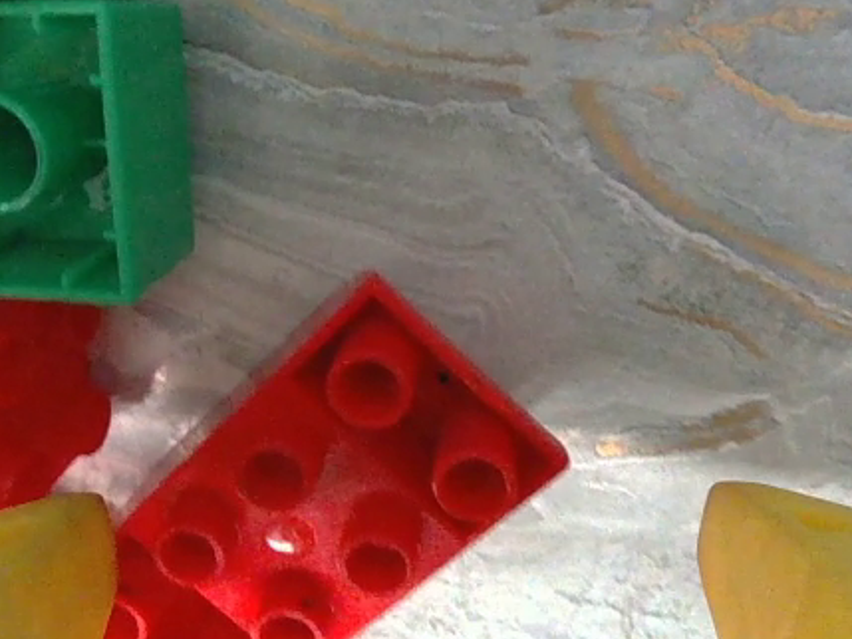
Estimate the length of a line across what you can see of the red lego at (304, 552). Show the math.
Actual size ≈ 3.2 cm
Edge pixels: (209, 437), (364, 626)
Size in the image = √((364 - 209)² + (626 - 437)²) = 244 px
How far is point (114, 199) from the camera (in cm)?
7.9
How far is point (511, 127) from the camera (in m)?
0.097
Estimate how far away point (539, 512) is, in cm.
11.2
